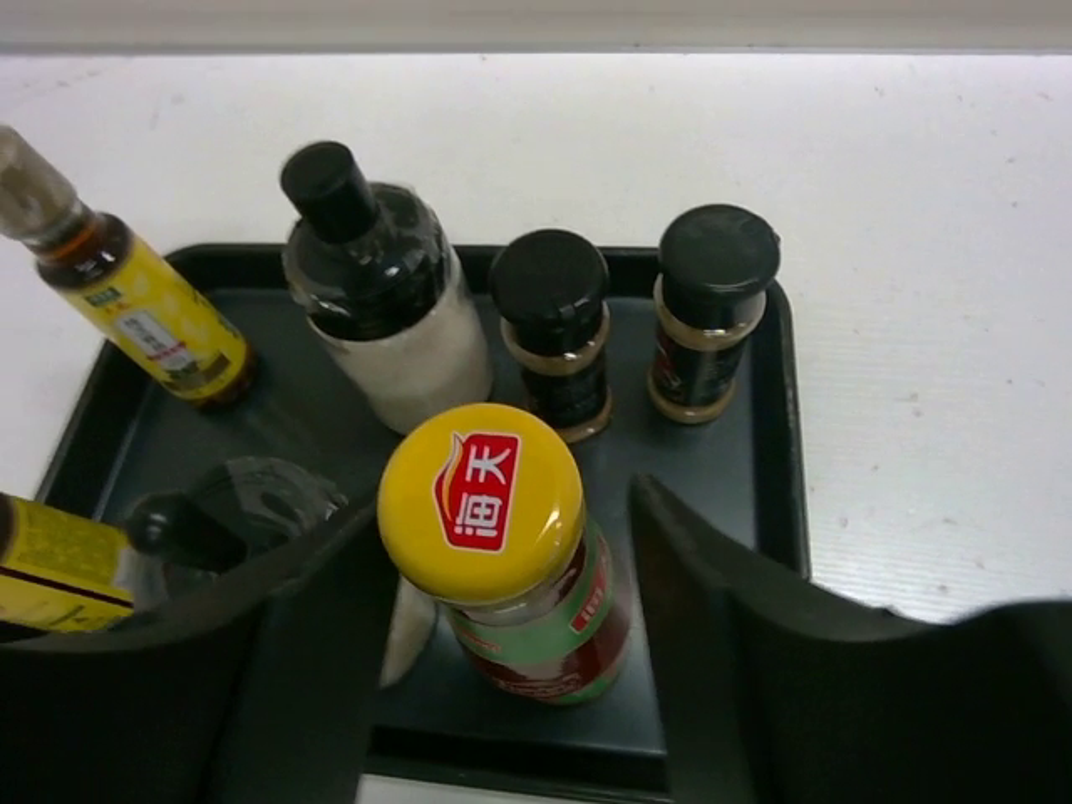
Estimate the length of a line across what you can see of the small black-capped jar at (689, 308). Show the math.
Real size: about 3.7 cm
Edges: (655, 297), (752, 328)
Size in the image = sqrt((752 - 655)^2 + (328 - 297)^2) = 102 px
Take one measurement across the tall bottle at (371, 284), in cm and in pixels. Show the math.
Real size: about 5.8 cm
Edges: (308, 318), (449, 244)
Size in the image = sqrt((449 - 308)^2 + (318 - 244)^2) = 159 px
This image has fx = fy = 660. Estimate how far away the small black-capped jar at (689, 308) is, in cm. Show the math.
Distance from the camera = focal length * real size / size in the image = 660 * 3.7 / 102 = 23.9 cm
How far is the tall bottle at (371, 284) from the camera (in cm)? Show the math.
Distance from the camera = focal length * real size / size in the image = 660 * 5.8 / 159 = 24.1 cm
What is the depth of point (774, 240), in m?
0.222
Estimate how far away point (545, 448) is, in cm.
10.7
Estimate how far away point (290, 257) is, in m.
0.233
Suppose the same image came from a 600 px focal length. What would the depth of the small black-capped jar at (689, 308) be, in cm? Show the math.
Distance from the camera = focal length * real size / size in the image = 600 * 3.7 / 102 = 21.8 cm
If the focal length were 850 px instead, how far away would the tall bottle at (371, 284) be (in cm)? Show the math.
Distance from the camera = focal length * real size / size in the image = 850 * 5.8 / 159 = 31.0 cm
